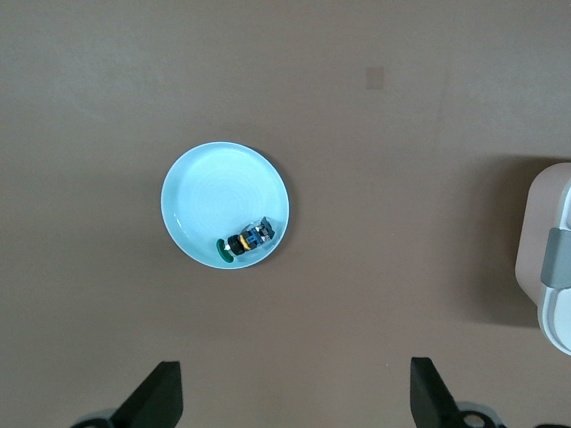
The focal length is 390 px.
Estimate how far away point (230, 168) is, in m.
0.553
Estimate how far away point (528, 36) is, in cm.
50.2
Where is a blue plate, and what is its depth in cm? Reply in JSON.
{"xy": [221, 186], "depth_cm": 55.9}
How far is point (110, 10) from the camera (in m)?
0.516
